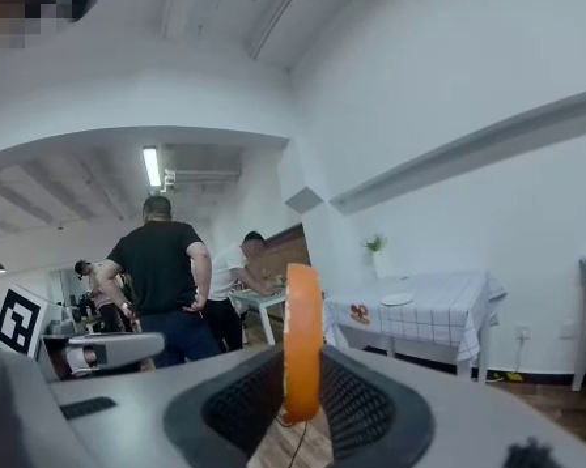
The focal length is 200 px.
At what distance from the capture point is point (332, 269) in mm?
1705

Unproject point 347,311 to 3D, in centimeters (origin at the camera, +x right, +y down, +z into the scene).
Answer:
(29.6, 42.7, 100.6)

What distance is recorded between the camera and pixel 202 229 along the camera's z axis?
6.584 m

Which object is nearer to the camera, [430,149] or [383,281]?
[430,149]

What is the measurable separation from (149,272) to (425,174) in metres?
1.763

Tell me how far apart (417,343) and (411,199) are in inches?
44.04

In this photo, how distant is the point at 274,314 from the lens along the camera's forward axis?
3447mm

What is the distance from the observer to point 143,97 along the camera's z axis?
122.3 cm

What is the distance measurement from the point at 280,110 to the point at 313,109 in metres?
0.330

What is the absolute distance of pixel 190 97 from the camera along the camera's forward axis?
55.92 inches

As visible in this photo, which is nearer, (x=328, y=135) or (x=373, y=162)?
(x=373, y=162)

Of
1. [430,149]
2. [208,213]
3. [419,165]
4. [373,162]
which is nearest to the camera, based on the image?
[430,149]

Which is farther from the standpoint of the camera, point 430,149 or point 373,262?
point 373,262

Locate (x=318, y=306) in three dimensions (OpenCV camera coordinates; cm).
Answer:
(1.5, 4.2, 10.9)

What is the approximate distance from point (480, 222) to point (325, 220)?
1.176 metres

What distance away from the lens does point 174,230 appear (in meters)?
1.079

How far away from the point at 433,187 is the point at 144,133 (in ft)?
7.038

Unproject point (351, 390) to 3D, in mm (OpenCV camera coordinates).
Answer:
(27, 73, 74)

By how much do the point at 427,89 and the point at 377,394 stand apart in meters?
1.422

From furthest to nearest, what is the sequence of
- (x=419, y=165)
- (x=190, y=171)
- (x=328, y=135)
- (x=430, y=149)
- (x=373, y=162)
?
(x=190, y=171) → (x=328, y=135) → (x=373, y=162) → (x=419, y=165) → (x=430, y=149)

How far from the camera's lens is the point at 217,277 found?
6.150 feet

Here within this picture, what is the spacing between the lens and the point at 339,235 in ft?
5.567

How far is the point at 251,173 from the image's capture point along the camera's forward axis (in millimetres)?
3282
